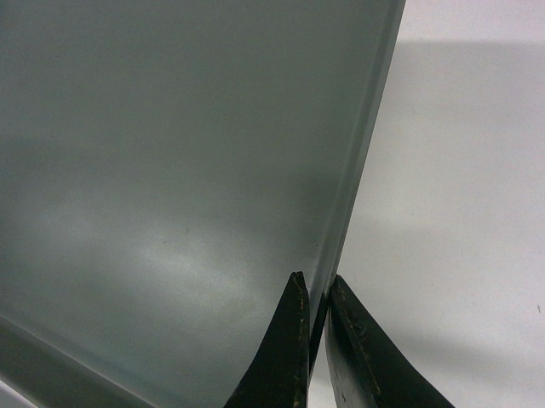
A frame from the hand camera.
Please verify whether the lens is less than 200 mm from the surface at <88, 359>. yes
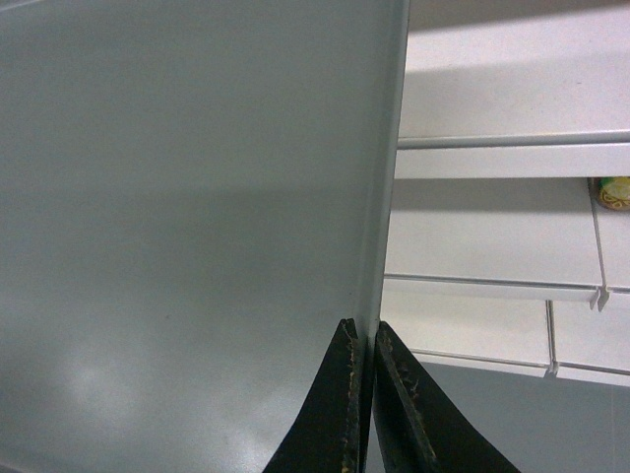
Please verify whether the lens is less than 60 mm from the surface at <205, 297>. no
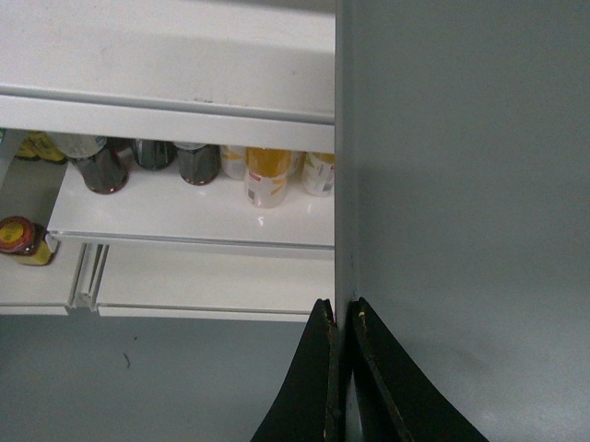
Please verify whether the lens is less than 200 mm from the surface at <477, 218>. yes
